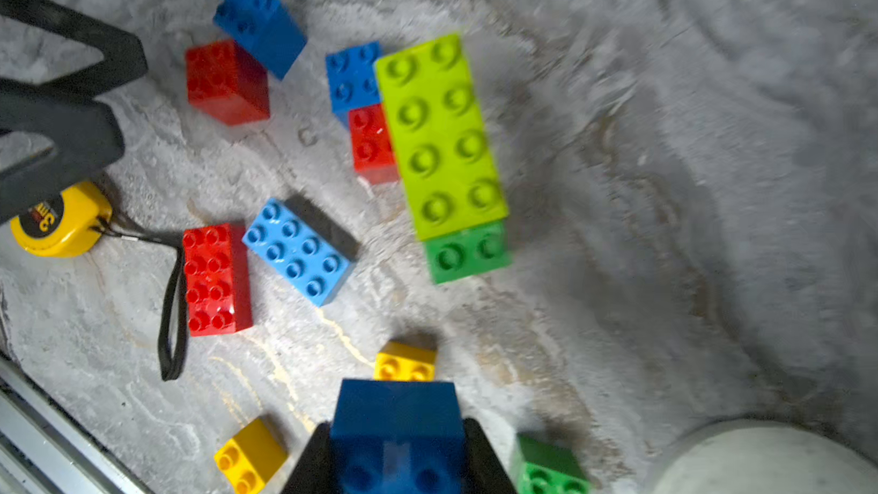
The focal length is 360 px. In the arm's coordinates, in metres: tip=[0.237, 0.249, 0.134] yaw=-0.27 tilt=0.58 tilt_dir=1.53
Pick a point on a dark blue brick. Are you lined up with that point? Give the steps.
Dark blue brick: at (397, 459)
Going straight down, the gripper lands at: (400, 445)
Error right in the image ≈ 0.001 m
Error up in the image ≈ 0.002 m
Image right, in the arm's axes = (cos(yaw), sin(yaw)) = (cos(-0.27), sin(-0.27)) = (0.964, -0.267)
Image up, in the arm's axes = (-sin(yaw), cos(yaw)) = (0.267, 0.964)
Move = error right × image right + error up × image up = 0.001 × (0.964, -0.267) + 0.002 × (0.267, 0.964) = (0.001, 0.002) m
New position = tip + move = (0.237, 0.249) + (0.001, 0.002) = (0.238, 0.251) m
Distance to move = √(0.001² + 0.002²) = 0.002 m
Lined up (within 0.02 m)? 0.002 < 0.02, so yes
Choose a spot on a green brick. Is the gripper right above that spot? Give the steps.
Green brick: at (466, 253)
Going straight down, the gripper lands at: (400, 445)
Error right in the image ≈ 0.019 m
Error up in the image ≈ 0.050 m
Image right, in the arm's axes = (cos(yaw), sin(yaw)) = (cos(-0.27), sin(-0.27)) = (0.964, -0.267)
Image up, in the arm's axes = (-sin(yaw), cos(yaw)) = (0.267, 0.964)
Move = error right × image right + error up × image up = 0.019 × (0.964, -0.267) + 0.050 × (0.267, 0.964) = (0.032, 0.043) m
New position = tip + move = (0.237, 0.249) + (0.032, 0.043) = (0.269, 0.292) m
Distance to move = √(0.032² + 0.043²) = 0.054 m
Lined up (within 0.02 m)? 0.054 ≥ 0.02, so no
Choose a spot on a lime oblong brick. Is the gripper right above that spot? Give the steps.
Lime oblong brick: at (439, 135)
Going straight down, the gripper lands at: (400, 445)
Error right in the image ≈ 0.009 m
Error up in the image ≈ 0.087 m
Image right, in the arm's axes = (cos(yaw), sin(yaw)) = (cos(-0.27), sin(-0.27)) = (0.964, -0.267)
Image up, in the arm's axes = (-sin(yaw), cos(yaw)) = (0.267, 0.964)
Move = error right × image right + error up × image up = 0.009 × (0.964, -0.267) + 0.087 × (0.267, 0.964) = (0.032, 0.081) m
New position = tip + move = (0.237, 0.249) + (0.032, 0.081) = (0.269, 0.330) m
Distance to move = √(0.032² + 0.081²) = 0.087 m
Lined up (within 0.02 m)? 0.087 ≥ 0.02, so no
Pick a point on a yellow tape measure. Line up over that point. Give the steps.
Yellow tape measure: at (61, 225)
Going straight down, the gripper lands at: (400, 445)
Error right in the image ≈ -0.241 m
Error up in the image ≈ 0.071 m
Image right, in the arm's axes = (cos(yaw), sin(yaw)) = (cos(-0.27), sin(-0.27)) = (0.964, -0.267)
Image up, in the arm's axes = (-sin(yaw), cos(yaw)) = (0.267, 0.964)
Move = error right × image right + error up × image up = -0.241 × (0.964, -0.267) + 0.071 × (0.267, 0.964) = (-0.213, 0.133) m
New position = tip + move = (0.237, 0.249) + (-0.213, 0.133) = (0.024, 0.382) m
Distance to move = √((-0.213)² + 0.133²) = 0.251 m
Lined up before the move (within 0.02 m)? 0.251 ≥ 0.02, so no
